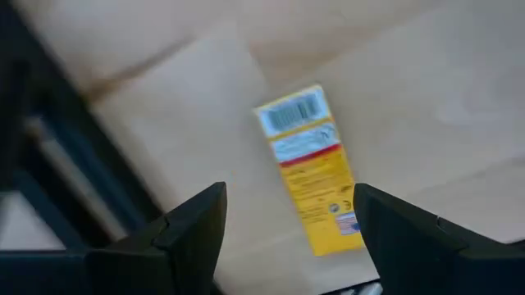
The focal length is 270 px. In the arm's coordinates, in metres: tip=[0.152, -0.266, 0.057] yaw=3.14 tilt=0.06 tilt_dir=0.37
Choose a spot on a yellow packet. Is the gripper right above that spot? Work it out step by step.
Yellow packet: pixel (312, 168)
Where the gripper would land: (287, 163)
Error right in the image ≈ 0.013 m
Error up in the image ≈ -0.002 m
Image right, in the arm's axes = (cos(yaw), sin(yaw)) = (cos(3.14), sin(3.14)) = (-1.000, 0.002)
Image up, in the arm's axes = (-sin(yaw), cos(yaw)) = (-0.002, -1.000)
Move = error right × image right + error up × image up = 0.013 × (-1.000, 0.002) + (-0.002) × (-0.002, -1.000) = (-0.013, 0.002) m
Target = tip + move = (0.152, -0.266) + (-0.013, 0.002) = (0.139, -0.264) m
Length of the move = √((-0.013)² + 0.002²) = 0.013 m
Lined up (within 0.02 m)? 0.013 < 0.02, so yes
